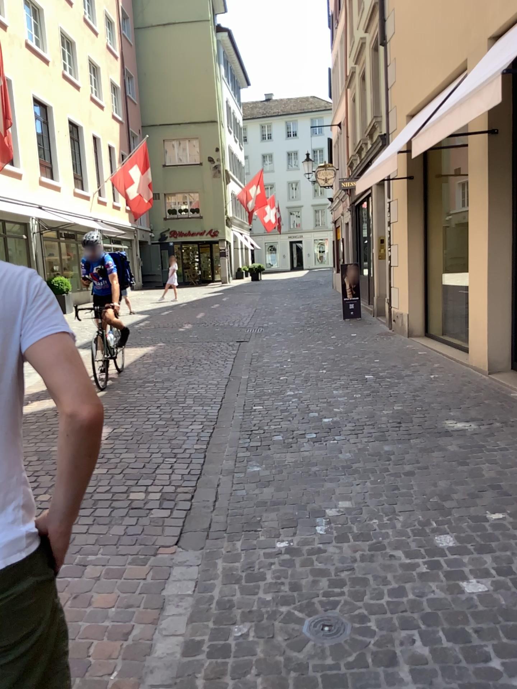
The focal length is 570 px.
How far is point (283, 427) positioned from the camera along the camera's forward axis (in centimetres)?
492

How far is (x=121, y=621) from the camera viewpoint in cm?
243

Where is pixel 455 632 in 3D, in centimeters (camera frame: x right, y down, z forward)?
(76, 112, 221)

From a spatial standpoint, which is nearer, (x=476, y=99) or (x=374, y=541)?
(x=374, y=541)

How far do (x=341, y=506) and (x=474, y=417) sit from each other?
79.0 inches

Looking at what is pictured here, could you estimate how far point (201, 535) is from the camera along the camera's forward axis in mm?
3160

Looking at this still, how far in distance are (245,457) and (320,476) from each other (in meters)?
0.68

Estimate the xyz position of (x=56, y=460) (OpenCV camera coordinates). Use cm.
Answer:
(-35, 20, 99)

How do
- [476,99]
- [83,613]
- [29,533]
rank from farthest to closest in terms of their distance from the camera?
[476,99]
[83,613]
[29,533]

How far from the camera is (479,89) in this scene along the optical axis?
413 cm

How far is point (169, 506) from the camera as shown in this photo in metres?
3.55

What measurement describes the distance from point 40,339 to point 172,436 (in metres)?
3.88

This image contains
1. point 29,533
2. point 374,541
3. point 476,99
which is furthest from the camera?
point 476,99

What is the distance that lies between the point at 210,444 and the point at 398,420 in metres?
1.64

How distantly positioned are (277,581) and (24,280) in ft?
6.83

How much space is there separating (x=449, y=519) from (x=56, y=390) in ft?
8.81

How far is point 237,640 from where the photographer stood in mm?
2271

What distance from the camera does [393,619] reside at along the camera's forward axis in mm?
2316

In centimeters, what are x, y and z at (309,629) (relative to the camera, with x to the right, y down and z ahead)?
(20, 115, 230)

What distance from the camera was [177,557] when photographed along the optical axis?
294 cm

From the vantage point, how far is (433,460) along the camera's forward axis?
3994mm

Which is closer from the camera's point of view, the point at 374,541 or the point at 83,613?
the point at 83,613

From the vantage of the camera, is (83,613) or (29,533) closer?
(29,533)
